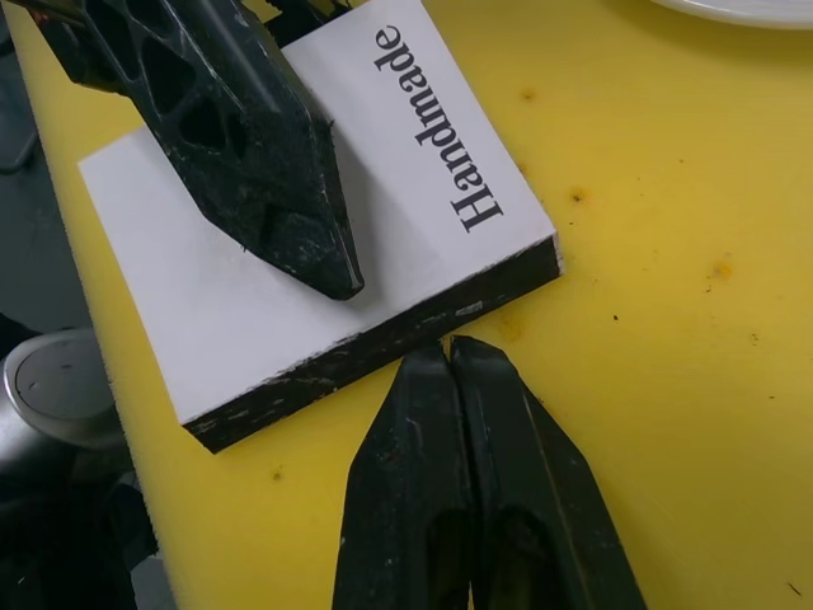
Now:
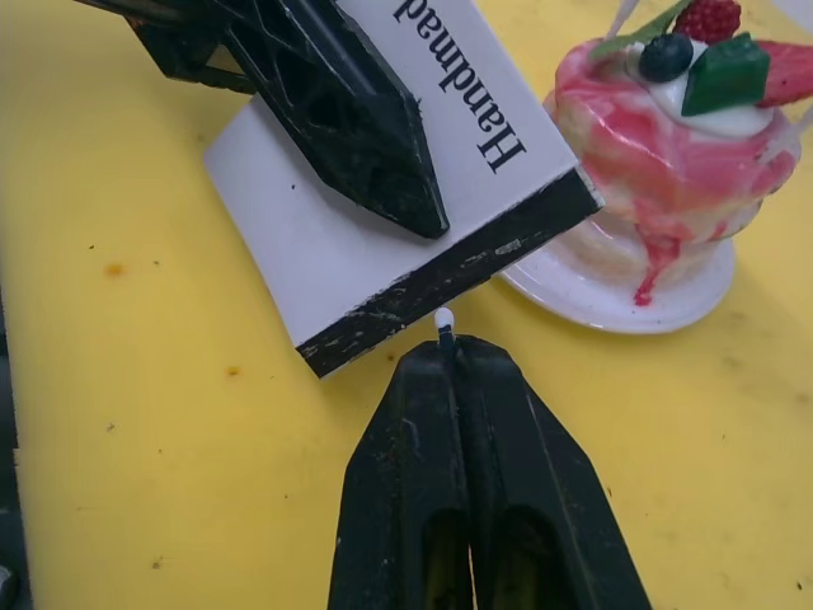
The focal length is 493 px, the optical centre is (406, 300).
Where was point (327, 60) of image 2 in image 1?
moved
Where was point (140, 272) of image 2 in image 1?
hidden
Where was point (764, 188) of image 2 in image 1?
out of view
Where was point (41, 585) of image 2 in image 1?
[151, 501]
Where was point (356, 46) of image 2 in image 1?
moved
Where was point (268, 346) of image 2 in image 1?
hidden
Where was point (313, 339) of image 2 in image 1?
moved
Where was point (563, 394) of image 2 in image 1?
[789, 167]
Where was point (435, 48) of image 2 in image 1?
moved
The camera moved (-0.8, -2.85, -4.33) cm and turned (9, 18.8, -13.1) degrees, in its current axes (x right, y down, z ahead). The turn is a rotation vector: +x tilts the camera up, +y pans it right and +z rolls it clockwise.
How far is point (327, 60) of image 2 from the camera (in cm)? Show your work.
Same point in image 1: it moved, so can't triangulate
Depth by eye ≈ 10.9 cm
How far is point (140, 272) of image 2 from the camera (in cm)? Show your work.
Same point in image 1: hidden, so can't triangulate
Depth by eye ≈ 16.6 cm
